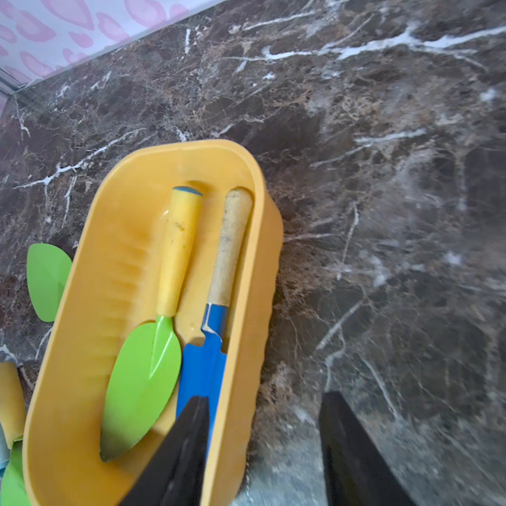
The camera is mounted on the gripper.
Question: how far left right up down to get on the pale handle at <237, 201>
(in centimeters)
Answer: 1.8 left, then 1.4 up

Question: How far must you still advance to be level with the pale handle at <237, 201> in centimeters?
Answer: 15.9

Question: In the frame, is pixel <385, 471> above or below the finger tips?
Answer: below

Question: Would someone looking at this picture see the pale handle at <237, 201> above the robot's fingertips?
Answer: yes

